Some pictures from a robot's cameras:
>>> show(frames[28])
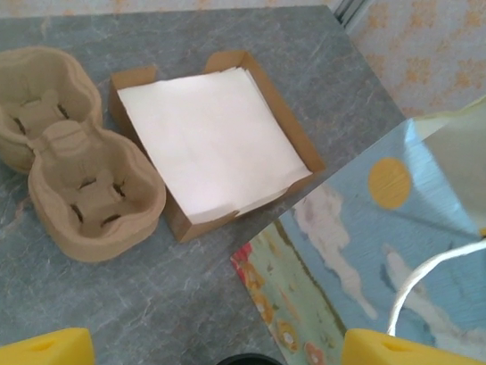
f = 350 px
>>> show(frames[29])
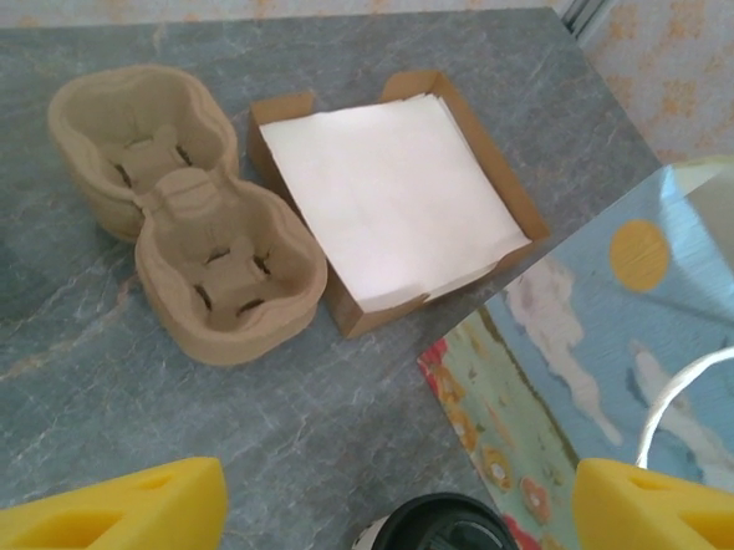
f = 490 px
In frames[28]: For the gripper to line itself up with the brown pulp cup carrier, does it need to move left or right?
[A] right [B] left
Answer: [B]
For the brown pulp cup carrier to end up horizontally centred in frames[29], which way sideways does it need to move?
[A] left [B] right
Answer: [B]
